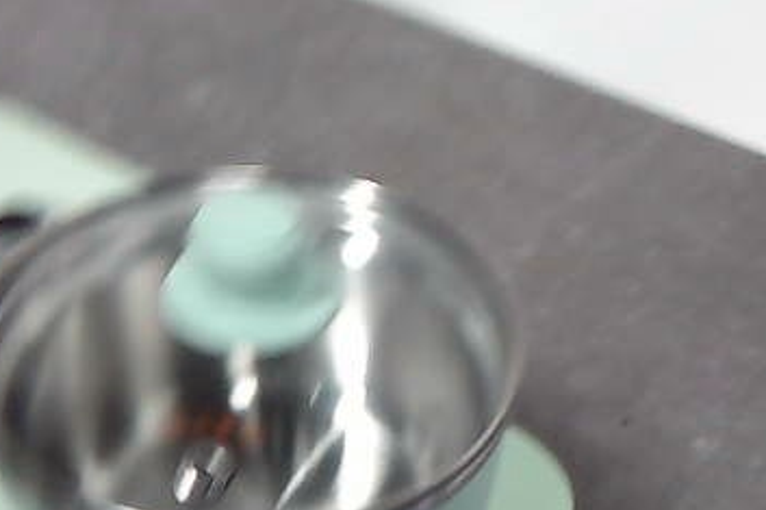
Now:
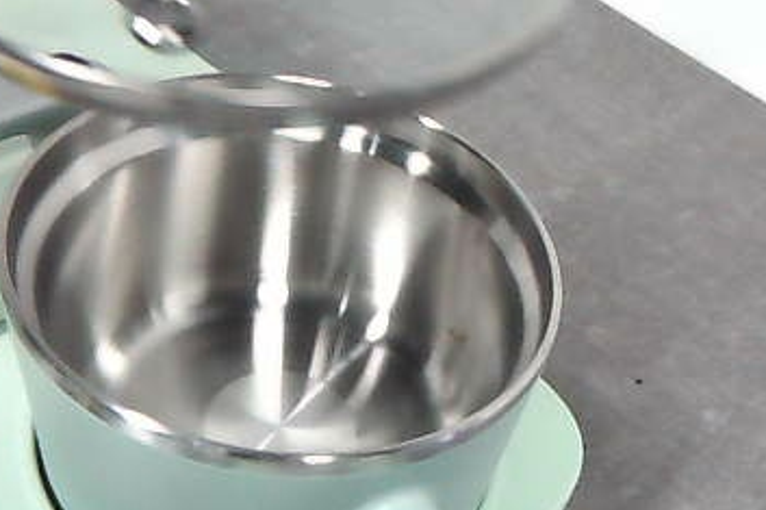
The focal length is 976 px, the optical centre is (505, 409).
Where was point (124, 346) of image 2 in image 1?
[109, 463]
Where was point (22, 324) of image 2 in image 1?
out of view
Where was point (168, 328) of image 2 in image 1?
[148, 442]
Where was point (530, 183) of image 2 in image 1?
[495, 244]
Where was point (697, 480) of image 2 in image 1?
out of view
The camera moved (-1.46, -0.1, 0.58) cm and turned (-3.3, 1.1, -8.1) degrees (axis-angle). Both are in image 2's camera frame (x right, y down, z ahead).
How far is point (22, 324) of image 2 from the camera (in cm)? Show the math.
In image 1: out of view, so can't triangulate
Depth by eye ≈ 24.4 cm
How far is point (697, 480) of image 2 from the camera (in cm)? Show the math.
In image 1: out of view, so can't triangulate
Depth by eye ≈ 45.6 cm
